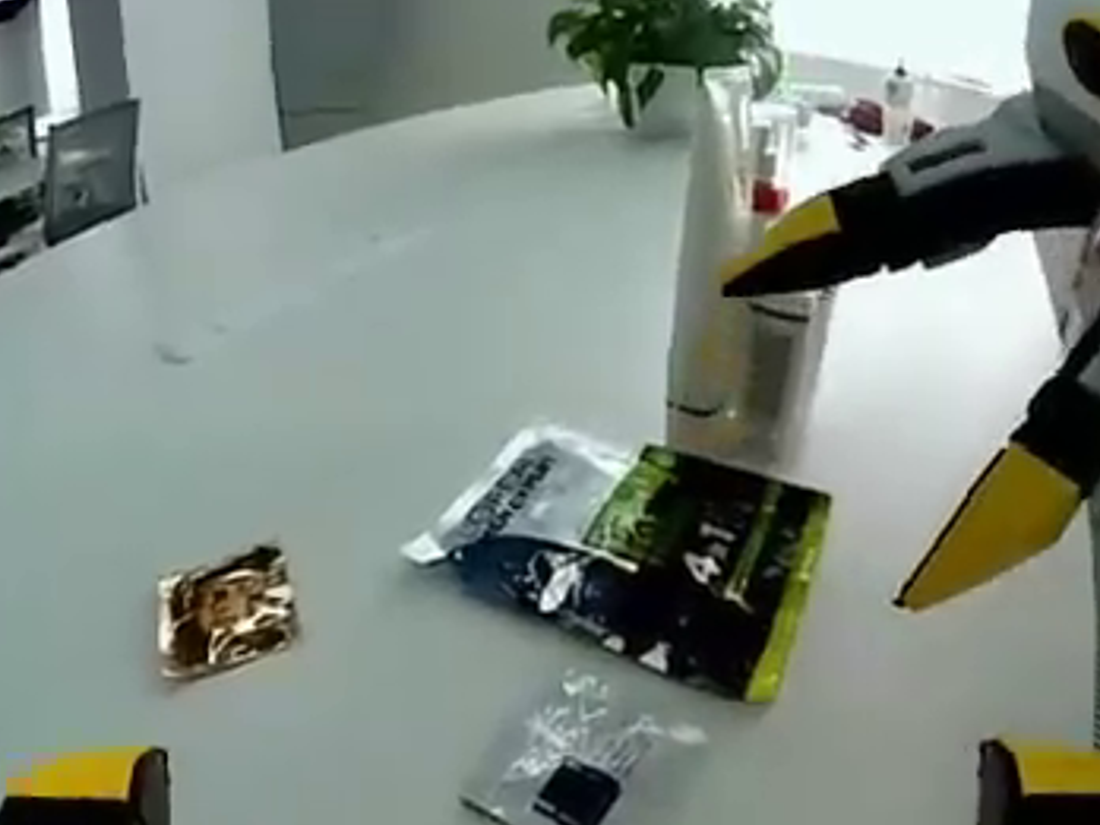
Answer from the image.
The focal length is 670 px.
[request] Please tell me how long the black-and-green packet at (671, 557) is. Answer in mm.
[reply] About 160 mm.
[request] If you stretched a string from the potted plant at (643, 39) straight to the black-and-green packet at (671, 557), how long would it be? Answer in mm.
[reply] About 935 mm.
